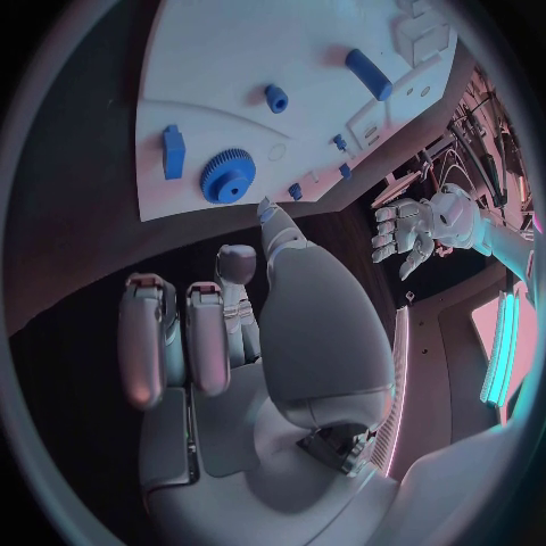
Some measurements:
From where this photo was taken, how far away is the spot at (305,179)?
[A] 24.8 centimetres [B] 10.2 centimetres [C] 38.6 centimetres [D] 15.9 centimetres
[A]
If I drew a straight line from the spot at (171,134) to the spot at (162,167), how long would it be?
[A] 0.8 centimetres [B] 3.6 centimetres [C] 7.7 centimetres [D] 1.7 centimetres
[B]
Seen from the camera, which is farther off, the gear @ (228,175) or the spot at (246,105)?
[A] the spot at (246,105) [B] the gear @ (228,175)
[B]
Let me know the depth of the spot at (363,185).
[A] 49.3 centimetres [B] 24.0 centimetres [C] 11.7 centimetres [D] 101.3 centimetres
[A]
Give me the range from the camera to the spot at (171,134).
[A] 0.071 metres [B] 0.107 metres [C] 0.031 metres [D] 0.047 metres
[A]
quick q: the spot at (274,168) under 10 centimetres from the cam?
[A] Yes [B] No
[B]
